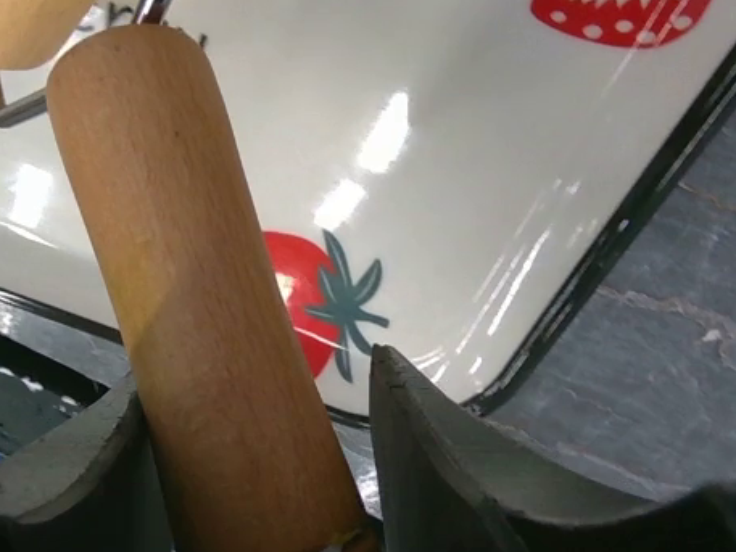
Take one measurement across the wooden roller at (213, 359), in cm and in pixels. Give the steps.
Physical size ≈ 2.5 cm
Edges: (138, 385), (293, 333)
Apparent size = √((293 - 138)² + (385 - 333)²) = 163 px
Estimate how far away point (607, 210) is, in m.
0.195
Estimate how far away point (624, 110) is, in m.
0.178
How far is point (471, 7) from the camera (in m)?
0.170
